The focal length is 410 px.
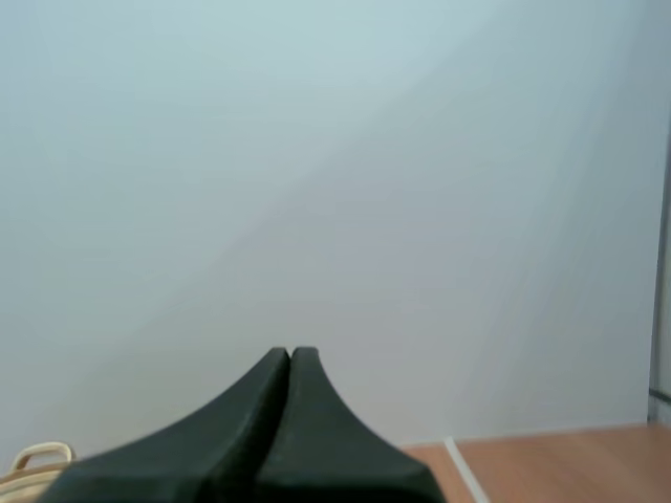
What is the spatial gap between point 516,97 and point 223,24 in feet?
1.039

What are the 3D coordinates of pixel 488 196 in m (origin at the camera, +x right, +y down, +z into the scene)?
(0.166, -0.066, 0.450)

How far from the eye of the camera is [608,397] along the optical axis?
1.620 feet

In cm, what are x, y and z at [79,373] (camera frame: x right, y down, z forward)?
(-29.5, 13.5, 45.8)

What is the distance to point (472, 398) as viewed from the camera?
1.592ft

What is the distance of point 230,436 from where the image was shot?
6.3cm

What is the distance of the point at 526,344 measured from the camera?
47.8 cm

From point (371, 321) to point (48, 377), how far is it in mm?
373

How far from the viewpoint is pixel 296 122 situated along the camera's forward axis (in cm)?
42.8

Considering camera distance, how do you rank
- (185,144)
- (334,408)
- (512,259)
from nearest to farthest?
(334,408) → (185,144) → (512,259)

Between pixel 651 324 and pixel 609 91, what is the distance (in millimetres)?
277

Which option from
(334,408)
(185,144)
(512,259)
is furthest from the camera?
(512,259)

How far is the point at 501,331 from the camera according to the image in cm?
47.4

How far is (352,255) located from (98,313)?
29.1 cm

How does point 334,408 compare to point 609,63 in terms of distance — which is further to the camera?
point 609,63

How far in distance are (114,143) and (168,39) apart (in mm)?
120

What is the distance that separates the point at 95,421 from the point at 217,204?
0.293 metres

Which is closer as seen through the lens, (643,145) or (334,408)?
(334,408)

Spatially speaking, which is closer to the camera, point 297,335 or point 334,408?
point 334,408

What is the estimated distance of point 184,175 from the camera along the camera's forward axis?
431 mm

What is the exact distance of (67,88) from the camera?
413mm

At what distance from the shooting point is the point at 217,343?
46.0 cm

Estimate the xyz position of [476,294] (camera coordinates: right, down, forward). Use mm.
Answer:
(159, 45, 466)
